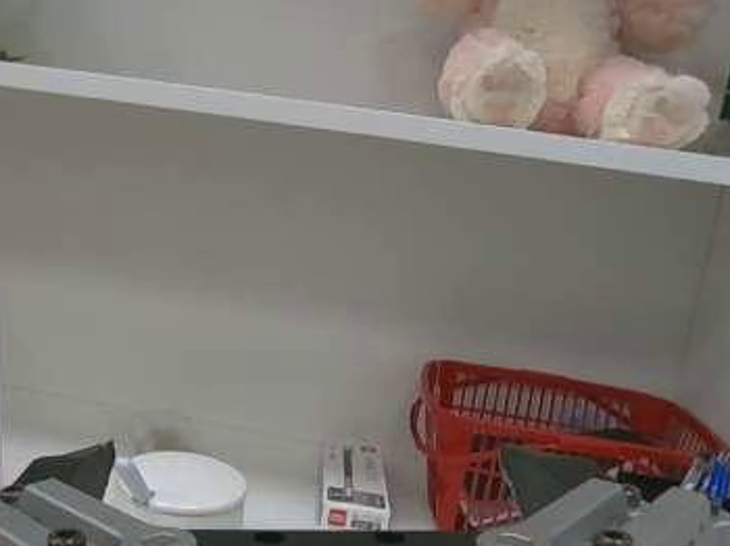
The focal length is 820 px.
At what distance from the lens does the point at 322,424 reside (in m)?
0.868

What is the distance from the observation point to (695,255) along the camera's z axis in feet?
2.718

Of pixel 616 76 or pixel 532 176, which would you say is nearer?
pixel 616 76

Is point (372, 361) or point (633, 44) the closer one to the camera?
point (633, 44)

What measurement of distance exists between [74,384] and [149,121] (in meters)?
0.301

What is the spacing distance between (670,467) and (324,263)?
0.366 metres

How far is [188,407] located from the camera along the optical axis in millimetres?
871

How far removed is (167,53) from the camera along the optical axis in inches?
31.93

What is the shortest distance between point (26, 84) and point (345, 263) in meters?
0.370

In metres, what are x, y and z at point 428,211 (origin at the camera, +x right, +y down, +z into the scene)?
(0.062, -0.061, 0.827)

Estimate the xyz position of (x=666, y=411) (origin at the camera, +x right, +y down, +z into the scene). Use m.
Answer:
(0.286, 0.134, 0.818)

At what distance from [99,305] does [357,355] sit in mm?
283

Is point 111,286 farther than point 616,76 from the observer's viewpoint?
Yes

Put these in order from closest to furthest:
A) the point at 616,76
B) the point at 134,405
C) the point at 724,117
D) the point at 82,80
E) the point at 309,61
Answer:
1. the point at 82,80
2. the point at 616,76
3. the point at 724,117
4. the point at 309,61
5. the point at 134,405

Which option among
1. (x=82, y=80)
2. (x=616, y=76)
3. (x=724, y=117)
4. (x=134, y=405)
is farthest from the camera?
(x=134, y=405)

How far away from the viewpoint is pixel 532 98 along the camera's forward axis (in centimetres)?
60.5

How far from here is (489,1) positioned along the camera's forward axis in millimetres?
695

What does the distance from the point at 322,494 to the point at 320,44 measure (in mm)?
430

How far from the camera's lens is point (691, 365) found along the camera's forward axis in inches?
32.43

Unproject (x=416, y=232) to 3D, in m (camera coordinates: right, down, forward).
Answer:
(0.049, -0.040, 0.831)

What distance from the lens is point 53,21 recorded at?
31.86 inches

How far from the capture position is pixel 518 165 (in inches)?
32.16

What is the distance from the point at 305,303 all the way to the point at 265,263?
5.8 centimetres
